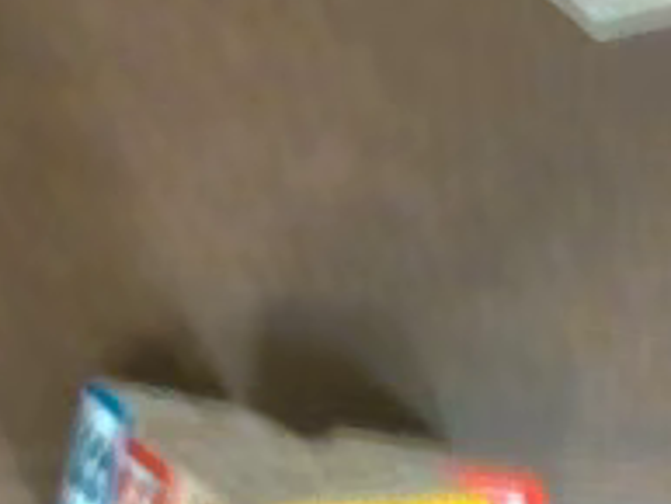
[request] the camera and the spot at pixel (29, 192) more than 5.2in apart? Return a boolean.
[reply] true
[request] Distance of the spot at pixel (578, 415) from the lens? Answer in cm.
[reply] approx. 25.5cm
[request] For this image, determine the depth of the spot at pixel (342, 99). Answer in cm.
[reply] approx. 22.8cm
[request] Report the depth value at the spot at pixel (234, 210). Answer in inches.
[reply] approx. 8.7in
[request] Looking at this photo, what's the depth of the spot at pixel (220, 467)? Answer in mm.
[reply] approx. 153mm
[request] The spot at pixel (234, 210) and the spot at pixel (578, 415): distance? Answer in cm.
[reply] approx. 9.0cm
